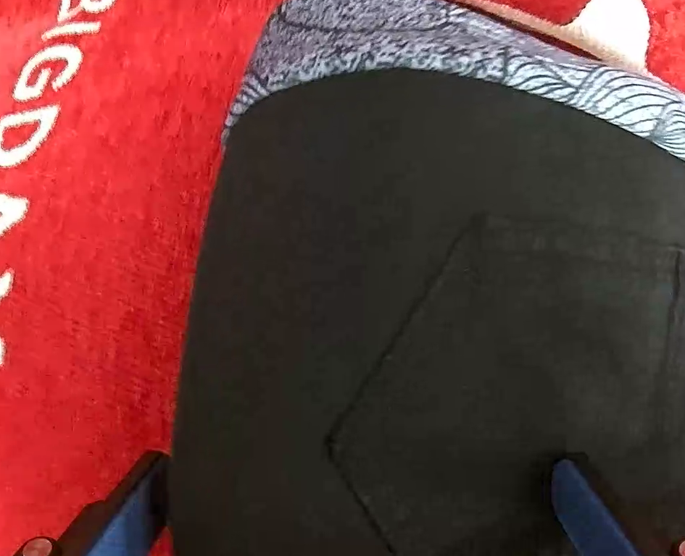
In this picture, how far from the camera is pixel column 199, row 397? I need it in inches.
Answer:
3.5 in
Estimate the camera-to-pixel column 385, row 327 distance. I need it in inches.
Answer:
3.6 in
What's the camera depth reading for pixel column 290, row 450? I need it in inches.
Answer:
3.3 in
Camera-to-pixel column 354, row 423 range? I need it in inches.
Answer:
3.4 in
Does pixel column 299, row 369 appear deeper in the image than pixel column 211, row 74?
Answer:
No
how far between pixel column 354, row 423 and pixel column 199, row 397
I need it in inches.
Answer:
1.3 in
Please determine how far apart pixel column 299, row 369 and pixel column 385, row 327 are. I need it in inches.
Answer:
0.8 in
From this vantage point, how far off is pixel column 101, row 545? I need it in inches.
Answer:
2.6 in
